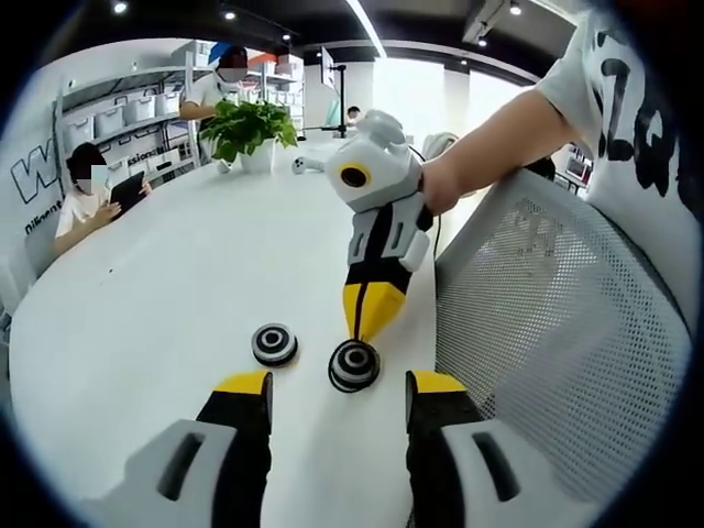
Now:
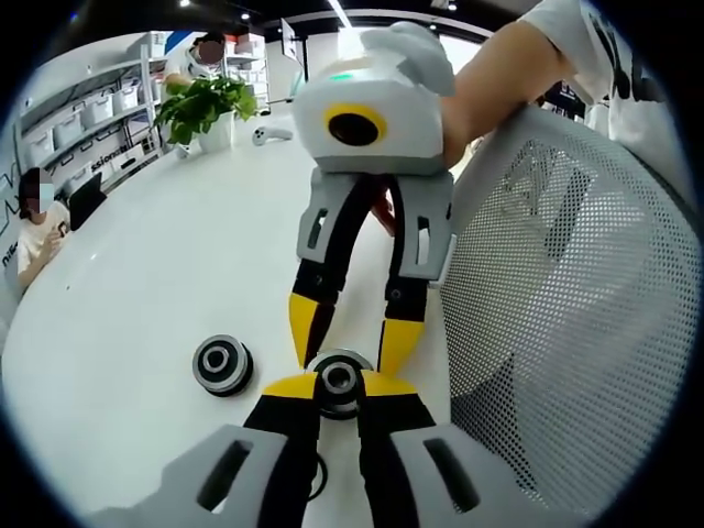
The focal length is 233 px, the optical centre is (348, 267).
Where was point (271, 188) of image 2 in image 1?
[311, 217]
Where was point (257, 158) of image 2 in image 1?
[296, 185]
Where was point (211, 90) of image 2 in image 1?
[257, 116]
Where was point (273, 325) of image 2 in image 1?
[314, 321]
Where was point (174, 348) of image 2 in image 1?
[230, 330]
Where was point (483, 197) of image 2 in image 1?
[481, 241]
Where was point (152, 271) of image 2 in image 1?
[206, 270]
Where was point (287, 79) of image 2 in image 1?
[324, 107]
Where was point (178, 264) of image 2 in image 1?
[233, 269]
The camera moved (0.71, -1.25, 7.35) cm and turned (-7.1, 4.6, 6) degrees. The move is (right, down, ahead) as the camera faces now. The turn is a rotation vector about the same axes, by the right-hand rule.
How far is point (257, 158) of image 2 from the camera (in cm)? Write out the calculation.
In image 1: (296, 185)
Lens distortion: too large to triangulate
Estimated depth ≈ 48.8 cm
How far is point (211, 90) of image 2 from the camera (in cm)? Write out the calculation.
In image 1: (257, 116)
Lens distortion: too large to triangulate
Estimated depth ≈ 46.0 cm
